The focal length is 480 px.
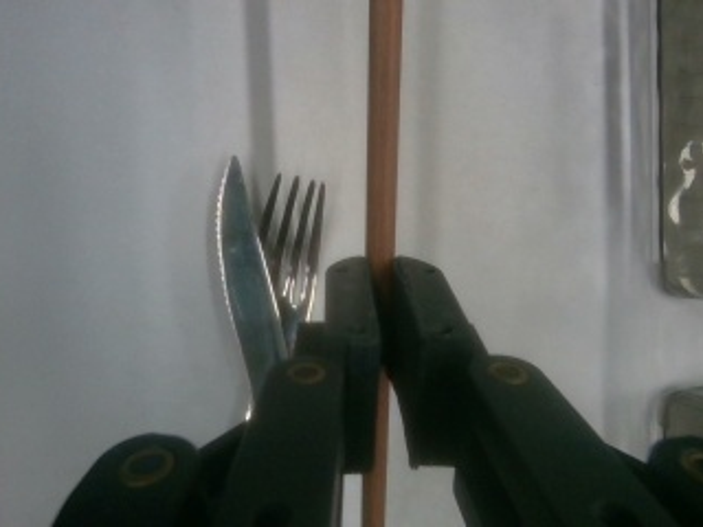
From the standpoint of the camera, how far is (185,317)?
0.503ft

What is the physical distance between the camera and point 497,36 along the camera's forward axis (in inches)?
7.04

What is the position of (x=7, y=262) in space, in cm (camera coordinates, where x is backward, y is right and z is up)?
(-14.0, -10.4, 0.0)

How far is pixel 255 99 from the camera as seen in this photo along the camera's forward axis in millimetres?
158

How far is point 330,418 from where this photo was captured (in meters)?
0.056

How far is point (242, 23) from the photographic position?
0.156 metres

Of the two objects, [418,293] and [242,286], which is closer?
[418,293]

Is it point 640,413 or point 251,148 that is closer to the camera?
point 251,148

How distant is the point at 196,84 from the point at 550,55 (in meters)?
0.132

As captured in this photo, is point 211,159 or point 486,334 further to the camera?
point 486,334

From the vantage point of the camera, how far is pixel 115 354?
148 mm

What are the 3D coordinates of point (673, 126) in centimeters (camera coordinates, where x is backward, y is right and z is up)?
(-18.6, 12.4, 5.3)

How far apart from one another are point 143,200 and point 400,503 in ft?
0.451

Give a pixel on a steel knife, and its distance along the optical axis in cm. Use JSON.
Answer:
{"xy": [242, 277], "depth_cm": 14.7}

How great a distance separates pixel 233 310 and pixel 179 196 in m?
0.042

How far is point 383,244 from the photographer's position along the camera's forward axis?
90mm

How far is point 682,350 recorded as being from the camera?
0.200m
